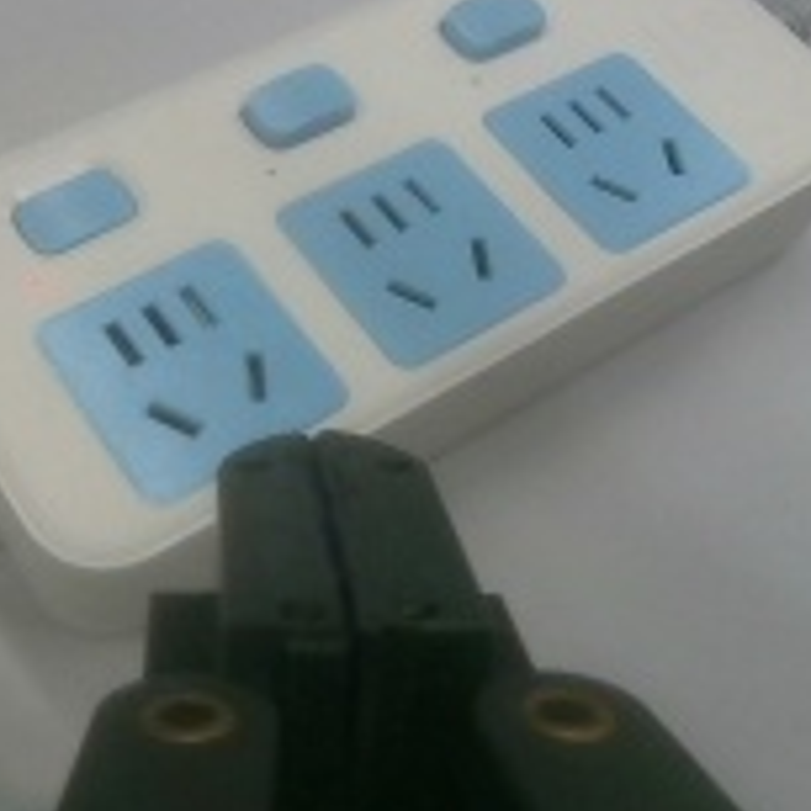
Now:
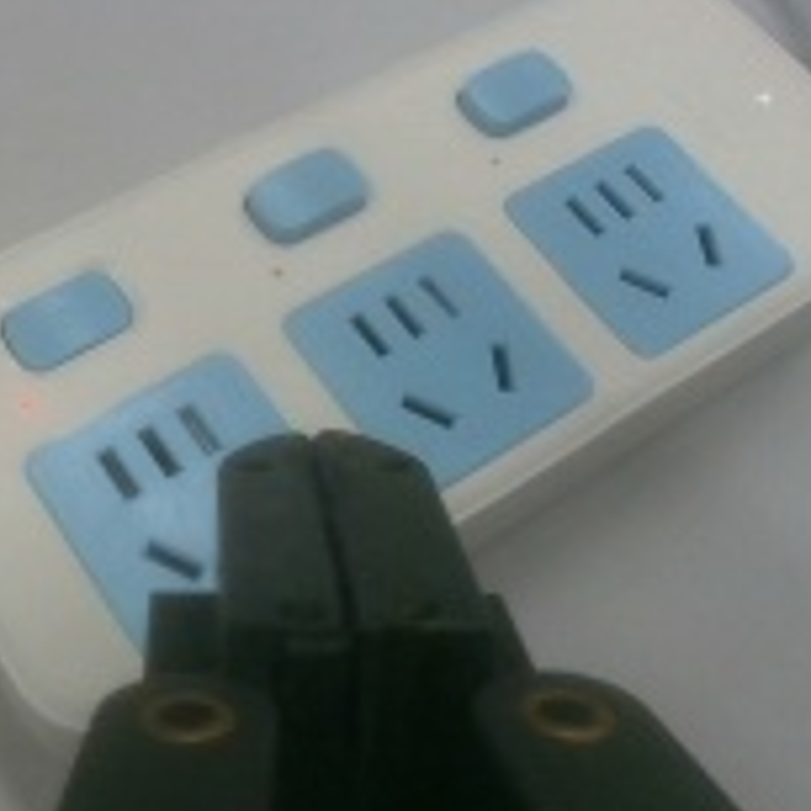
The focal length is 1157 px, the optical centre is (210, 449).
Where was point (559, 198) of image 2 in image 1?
[534, 114]
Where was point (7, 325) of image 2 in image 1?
[20, 214]
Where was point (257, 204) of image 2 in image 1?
[252, 112]
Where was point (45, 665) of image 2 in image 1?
[56, 513]
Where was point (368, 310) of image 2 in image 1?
[356, 206]
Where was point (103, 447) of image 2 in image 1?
[109, 321]
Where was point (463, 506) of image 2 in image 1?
[443, 382]
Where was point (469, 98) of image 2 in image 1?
[450, 25]
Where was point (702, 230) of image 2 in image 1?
[667, 144]
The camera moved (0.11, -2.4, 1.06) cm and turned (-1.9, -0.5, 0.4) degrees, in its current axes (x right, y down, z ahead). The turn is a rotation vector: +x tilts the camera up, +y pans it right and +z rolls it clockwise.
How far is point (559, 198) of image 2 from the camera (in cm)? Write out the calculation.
In image 1: (534, 114)
Lens distortion: small
Without the rotation = (534, 114) rotated by (1.9, 0.5, -0.4) degrees = (546, 69)
Shift in y = 69 - 198 = -129 px
Pixels from centre = 69 - 449 = -380 px
Depth = (focal length * move down - pixels from centre * move ahead) / shift = (1157 * (-2.4) - (-380) * 1.06) / (-129) = (-2776.8 - (-402.8)) / (-129) = -2374 / (-129) = 18.4 cm
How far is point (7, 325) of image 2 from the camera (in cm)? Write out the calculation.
In image 1: (20, 214)
Lens distortion: small
Without the rotation = (20, 214) rotated by (1.9, 0.5, -0.4) degrees = (27, 175)
Shift in y = 175 - 325 = -150 px
Pixels from centre = 175 - 449 = -274 px
Depth = (focal length * move down - pixels from centre * move ahead) / shift = (1157 * (-2.4) - (-274) * 1.06) / (-150) = (-2776.8 - (-290.44)) / (-150) = -2486.36 / (-150) = 16.6 cm
